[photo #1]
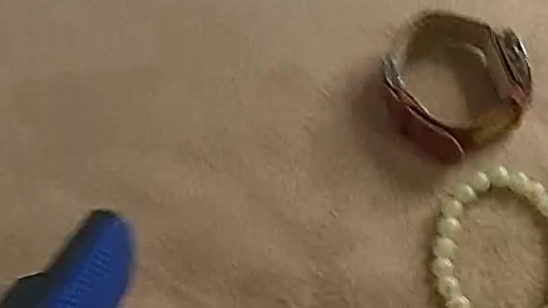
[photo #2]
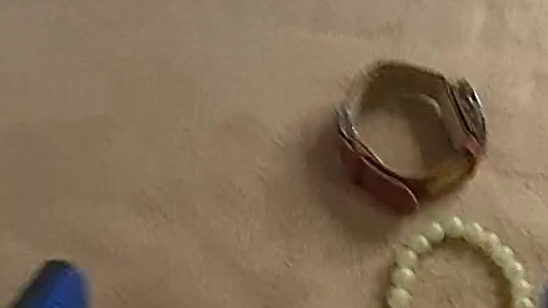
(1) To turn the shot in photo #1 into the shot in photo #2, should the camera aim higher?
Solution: yes
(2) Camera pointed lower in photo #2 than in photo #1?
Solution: no
